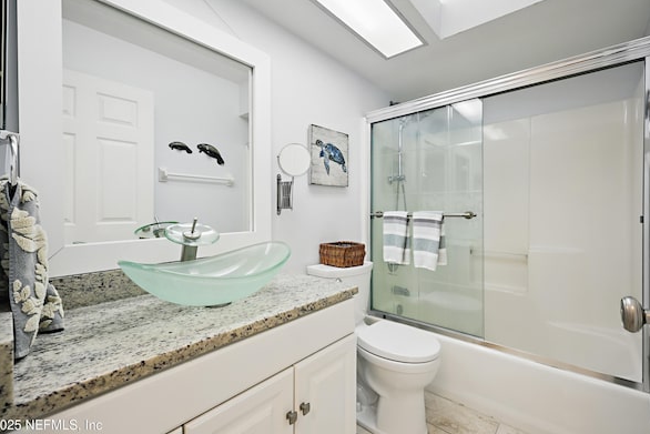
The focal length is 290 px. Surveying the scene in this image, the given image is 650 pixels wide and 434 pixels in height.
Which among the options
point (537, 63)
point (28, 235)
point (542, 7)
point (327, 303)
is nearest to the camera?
point (28, 235)

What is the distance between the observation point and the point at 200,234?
1.05 meters

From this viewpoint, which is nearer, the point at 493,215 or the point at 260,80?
the point at 260,80

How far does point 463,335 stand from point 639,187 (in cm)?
140

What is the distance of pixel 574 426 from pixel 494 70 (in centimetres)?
211

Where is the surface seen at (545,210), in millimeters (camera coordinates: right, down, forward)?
(1637, -51, 2075)

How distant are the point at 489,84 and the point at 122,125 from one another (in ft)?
5.96

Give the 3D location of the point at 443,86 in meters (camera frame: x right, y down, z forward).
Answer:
(0.96, -1.06, 2.27)

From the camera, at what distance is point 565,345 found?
1965 millimetres

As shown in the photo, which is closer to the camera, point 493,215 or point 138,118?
point 138,118

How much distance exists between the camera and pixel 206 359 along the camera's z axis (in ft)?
2.28

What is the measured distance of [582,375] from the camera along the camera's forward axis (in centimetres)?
131

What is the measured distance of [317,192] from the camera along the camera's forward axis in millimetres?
1831

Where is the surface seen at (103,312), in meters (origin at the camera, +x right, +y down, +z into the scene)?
(-0.65, 0.28, 0.89)

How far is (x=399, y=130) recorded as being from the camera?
81.1 inches

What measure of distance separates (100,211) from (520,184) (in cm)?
258

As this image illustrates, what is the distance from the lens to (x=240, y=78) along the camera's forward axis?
4.55ft

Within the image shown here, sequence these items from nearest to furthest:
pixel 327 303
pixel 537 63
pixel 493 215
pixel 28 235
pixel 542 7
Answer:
pixel 28 235 → pixel 327 303 → pixel 542 7 → pixel 537 63 → pixel 493 215

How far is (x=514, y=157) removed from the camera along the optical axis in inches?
86.5

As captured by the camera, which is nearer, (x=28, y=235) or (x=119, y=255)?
(x=28, y=235)

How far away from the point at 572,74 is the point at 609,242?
1.18 metres

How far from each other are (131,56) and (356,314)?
5.38ft

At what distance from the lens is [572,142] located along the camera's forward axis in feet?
6.47
